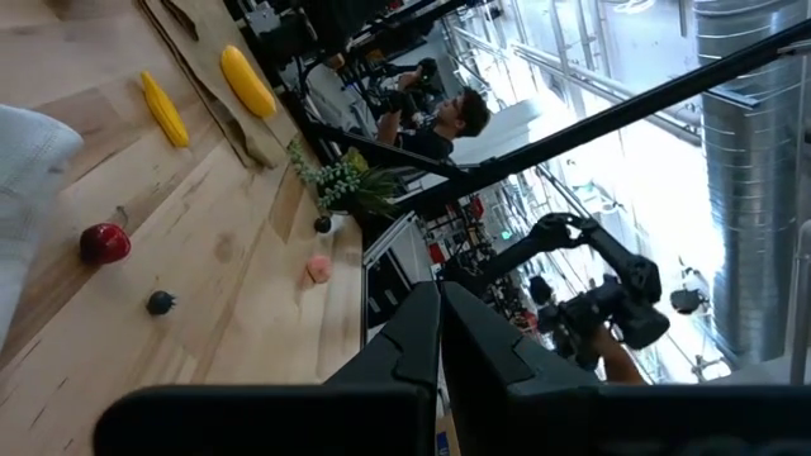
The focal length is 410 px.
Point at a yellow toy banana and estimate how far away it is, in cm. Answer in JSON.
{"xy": [161, 107], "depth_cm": 34.3}
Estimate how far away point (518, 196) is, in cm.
446.0
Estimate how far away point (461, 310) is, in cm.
8.6
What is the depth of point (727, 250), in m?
2.74
